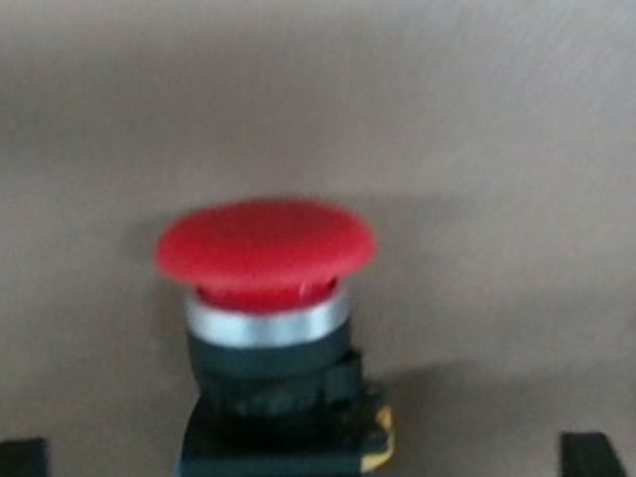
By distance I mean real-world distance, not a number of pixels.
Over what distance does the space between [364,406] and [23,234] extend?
0.07 metres

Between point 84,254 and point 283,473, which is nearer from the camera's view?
point 283,473

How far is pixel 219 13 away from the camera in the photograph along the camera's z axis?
17.8 centimetres

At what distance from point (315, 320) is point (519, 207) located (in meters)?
0.05

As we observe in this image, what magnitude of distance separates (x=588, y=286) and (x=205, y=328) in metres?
0.08

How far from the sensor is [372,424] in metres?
0.18

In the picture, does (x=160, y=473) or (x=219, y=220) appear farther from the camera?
(x=160, y=473)

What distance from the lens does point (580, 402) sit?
0.636ft

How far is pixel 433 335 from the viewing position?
192 mm

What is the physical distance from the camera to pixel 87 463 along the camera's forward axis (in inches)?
7.88

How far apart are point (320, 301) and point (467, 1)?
6.3 cm

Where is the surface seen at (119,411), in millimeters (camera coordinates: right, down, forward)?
(-39, 34, 198)

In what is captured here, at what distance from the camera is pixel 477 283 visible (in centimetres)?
18.9

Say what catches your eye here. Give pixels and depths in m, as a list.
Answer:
- button [268, 436]: 0.171 m

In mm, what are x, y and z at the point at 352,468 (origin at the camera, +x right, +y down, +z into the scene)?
(6, 39, 169)

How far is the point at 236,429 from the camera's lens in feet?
0.56

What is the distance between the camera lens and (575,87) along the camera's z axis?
0.18 meters
